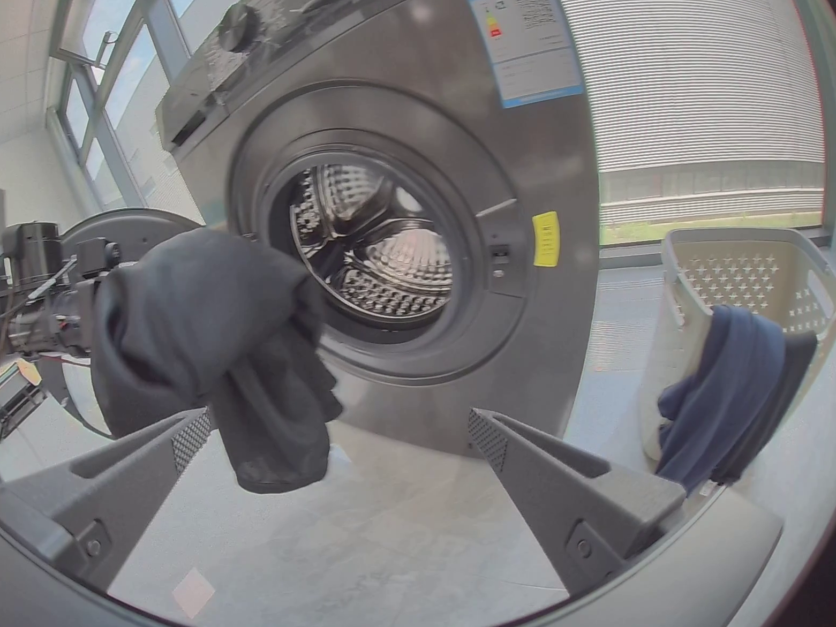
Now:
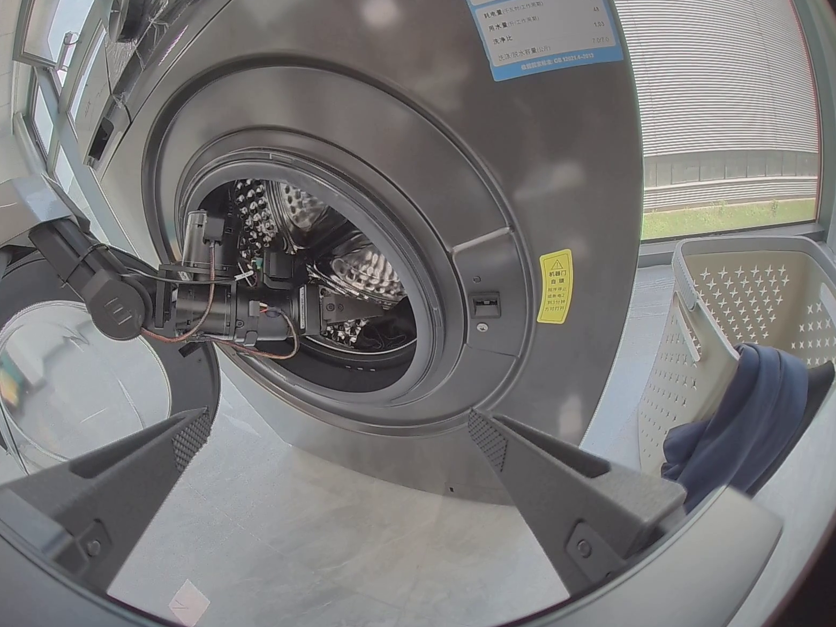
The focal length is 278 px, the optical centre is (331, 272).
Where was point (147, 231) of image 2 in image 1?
[224, 207]
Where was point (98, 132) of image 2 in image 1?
[188, 123]
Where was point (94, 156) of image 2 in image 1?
[176, 142]
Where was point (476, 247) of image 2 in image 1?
[493, 213]
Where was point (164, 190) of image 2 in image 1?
[247, 174]
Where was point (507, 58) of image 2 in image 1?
[512, 94]
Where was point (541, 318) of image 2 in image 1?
[537, 262]
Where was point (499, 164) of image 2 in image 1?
[506, 157]
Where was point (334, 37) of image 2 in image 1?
[406, 73]
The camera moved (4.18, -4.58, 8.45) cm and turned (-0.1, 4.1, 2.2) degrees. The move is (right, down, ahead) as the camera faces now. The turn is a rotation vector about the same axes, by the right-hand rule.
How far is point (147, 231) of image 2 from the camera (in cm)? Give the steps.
Match in image 1: (224, 207)
Lens distortion: too large to triangulate
Depth by eye ≈ 35.9 cm
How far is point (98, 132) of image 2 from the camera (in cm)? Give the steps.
Match in image 1: (188, 123)
Lens distortion: too large to triangulate
Depth by eye ≈ 27.0 cm
